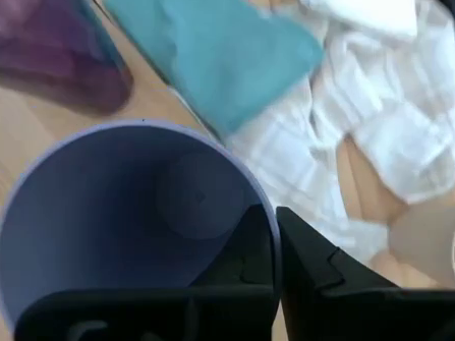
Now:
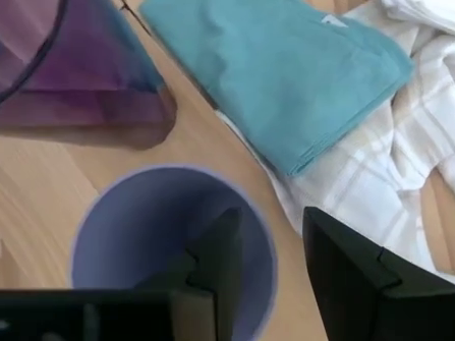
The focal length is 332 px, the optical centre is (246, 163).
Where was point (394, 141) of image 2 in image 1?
[312, 111]
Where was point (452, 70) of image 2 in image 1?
[358, 57]
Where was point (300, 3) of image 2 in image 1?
[240, 0]
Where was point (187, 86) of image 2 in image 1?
[143, 64]
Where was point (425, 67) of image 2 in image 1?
[335, 53]
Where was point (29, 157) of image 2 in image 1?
[1, 125]
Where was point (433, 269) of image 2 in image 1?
[345, 215]
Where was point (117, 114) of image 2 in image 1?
[83, 76]
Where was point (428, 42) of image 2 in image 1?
[337, 34]
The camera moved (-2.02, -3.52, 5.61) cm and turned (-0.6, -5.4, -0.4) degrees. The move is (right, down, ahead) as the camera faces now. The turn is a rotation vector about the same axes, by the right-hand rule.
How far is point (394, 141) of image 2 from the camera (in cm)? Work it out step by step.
Match in image 1: (312, 111)
Lens distortion: small
With the camera's turn undone = (312, 111) rotated by (0.6, 5.4, 0.4) degrees = (346, 107)
Disparity in x = 346 - 394 = -48 px
Pixels from centre = 346 - 246 = 100 px
Depth = (focal length * move right - pixels from centre * move ahead) / disparity = (332 * (-2.02) - 100 * 5.61) / (-48) = (-670.64 - 561) / (-48) = -1231.64 / (-48) = 25.7 cm
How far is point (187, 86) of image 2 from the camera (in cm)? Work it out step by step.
Match in image 1: (143, 64)
Lens distortion: small
With the camera's turn undone = (143, 64) rotated by (0.6, 5.4, 0.4) degrees = (177, 62)
Disparity in y = 62 - 86 = -24 px
Pixels from centre = 62 - 163 = -101 px
Depth = (focal length * move down - pixels from centre * move ahead) / disparity = (332 * (-3.52) - (-101) * 5.61) / (-24) = (-1168.64 - (-566.61)) / (-24) = -602.03 / (-24) = 25.1 cm
